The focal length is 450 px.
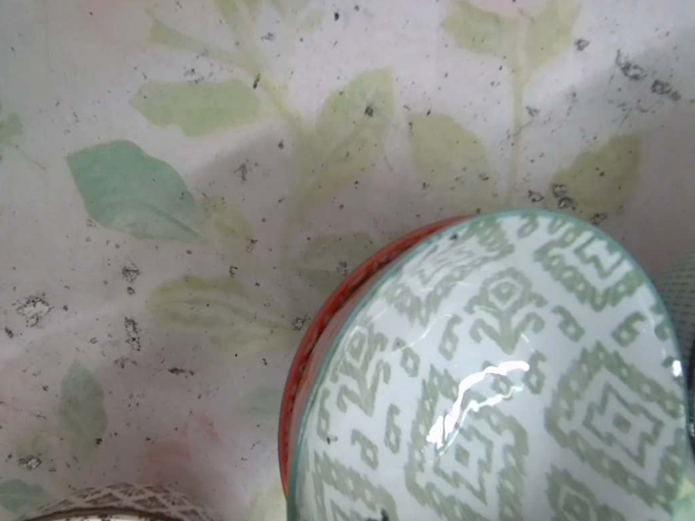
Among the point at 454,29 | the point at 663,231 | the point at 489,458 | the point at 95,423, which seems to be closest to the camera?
the point at 489,458

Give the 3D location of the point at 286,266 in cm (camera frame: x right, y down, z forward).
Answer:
(-2.5, 0.2, 17.4)

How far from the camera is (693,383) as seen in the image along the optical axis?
0.470ft

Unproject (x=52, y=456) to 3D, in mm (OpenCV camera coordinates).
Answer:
(-115, 72, 159)

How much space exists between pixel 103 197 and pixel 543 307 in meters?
0.149

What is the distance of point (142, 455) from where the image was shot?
166 millimetres

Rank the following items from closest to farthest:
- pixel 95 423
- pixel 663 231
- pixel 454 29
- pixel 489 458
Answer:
pixel 489 458
pixel 95 423
pixel 454 29
pixel 663 231

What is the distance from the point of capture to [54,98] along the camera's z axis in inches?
6.07

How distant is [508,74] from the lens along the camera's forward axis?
18.7 cm

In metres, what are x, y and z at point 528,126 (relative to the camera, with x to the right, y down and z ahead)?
(0.068, -0.048, 0.190)

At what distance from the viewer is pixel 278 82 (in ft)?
0.557

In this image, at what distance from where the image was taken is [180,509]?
0.400 feet

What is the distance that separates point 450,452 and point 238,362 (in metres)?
0.083

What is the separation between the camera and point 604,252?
0.113 metres

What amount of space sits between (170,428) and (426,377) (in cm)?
10.3

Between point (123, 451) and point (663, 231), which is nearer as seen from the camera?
point (123, 451)

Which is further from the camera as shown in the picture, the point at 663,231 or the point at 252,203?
the point at 663,231

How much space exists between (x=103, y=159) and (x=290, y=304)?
85mm

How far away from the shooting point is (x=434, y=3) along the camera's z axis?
180 mm

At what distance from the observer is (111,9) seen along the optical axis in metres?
0.157

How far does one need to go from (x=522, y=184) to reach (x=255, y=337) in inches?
4.70

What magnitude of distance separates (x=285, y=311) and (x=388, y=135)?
0.244ft

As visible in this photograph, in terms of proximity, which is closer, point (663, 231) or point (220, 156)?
point (220, 156)
